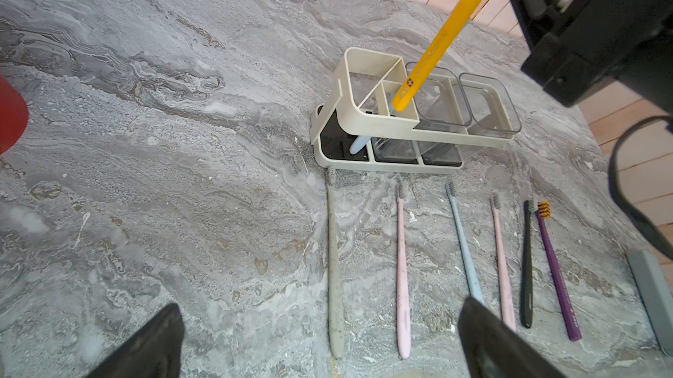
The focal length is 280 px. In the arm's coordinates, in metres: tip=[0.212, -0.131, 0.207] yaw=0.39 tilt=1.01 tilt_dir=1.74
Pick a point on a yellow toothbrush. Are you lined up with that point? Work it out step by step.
Yellow toothbrush: at (443, 36)
Where the gripper would land if it went straight down: (250, 314)
Offset right in the picture ≈ 0.093 m
Offset up in the picture ≈ 0.164 m
Picture right, in the arm's axes = (cos(yaw), sin(yaw)) = (cos(0.39), sin(0.39)) = (0.925, 0.380)
Picture up, in the arm's axes = (-sin(yaw), cos(yaw)) = (-0.380, 0.925)
Move = offset right * picture right + offset up * picture up = 0.093 * (0.925, 0.380) + 0.164 * (-0.380, 0.925) = (0.024, 0.187) m
New position = tip + move = (0.212, -0.131) + (0.024, 0.187) = (0.236, 0.056) m
Length of the move = sqrt(0.024^2 + 0.187^2) = 0.189 m
Lined up (within 0.02 m)? 0.189 >= 0.02, so no
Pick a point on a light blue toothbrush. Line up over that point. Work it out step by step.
Light blue toothbrush: at (359, 144)
Where the gripper would land if it went straight down: (250, 314)
Offset right in the picture ≈ 0.107 m
Offset up in the picture ≈ 0.172 m
Picture right, in the arm's axes = (cos(yaw), sin(yaw)) = (cos(0.39), sin(0.39)) = (0.925, 0.380)
Picture up, in the arm's axes = (-sin(yaw), cos(yaw)) = (-0.380, 0.925)
Move = offset right * picture right + offset up * picture up = 0.107 * (0.925, 0.380) + 0.172 * (-0.380, 0.925) = (0.034, 0.200) m
New position = tip + move = (0.212, -0.131) + (0.034, 0.200) = (0.246, 0.069) m
Length of the move = sqrt(0.034^2 + 0.200^2) = 0.203 m
Lined up before the move (within 0.02 m)? 0.203 >= 0.02, so no
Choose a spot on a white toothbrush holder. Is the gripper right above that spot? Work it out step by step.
White toothbrush holder: at (345, 71)
Where the gripper would land if it went straight down: (250, 314)
Offset right in the picture ≈ 0.055 m
Offset up in the picture ≈ 0.196 m
Picture right, in the arm's axes = (cos(yaw), sin(yaw)) = (cos(0.39), sin(0.39)) = (0.925, 0.380)
Picture up, in the arm's axes = (-sin(yaw), cos(yaw)) = (-0.380, 0.925)
Move = offset right * picture right + offset up * picture up = 0.055 * (0.925, 0.380) + 0.196 * (-0.380, 0.925) = (-0.024, 0.202) m
New position = tip + move = (0.212, -0.131) + (-0.024, 0.202) = (0.188, 0.071) m
Length of the move = sqrt((-0.024)^2 + 0.202^2) = 0.203 m
Lined up (within 0.02 m)? 0.203 >= 0.02, so no
